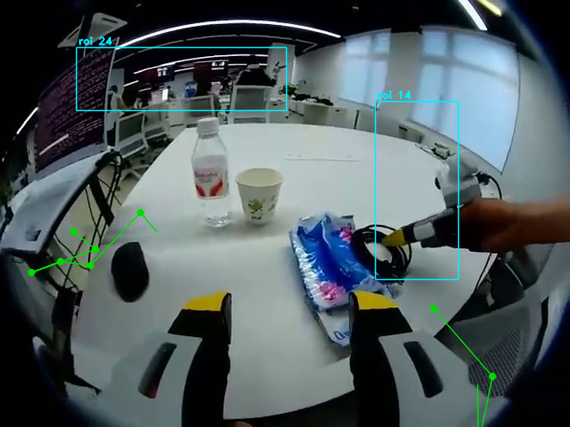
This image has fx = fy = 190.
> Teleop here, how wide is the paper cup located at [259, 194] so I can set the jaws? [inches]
2.4 in.
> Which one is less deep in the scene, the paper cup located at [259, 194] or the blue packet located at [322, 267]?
The blue packet.
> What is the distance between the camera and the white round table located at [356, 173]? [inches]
21.8 in.
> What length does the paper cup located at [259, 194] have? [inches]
3.8 in.
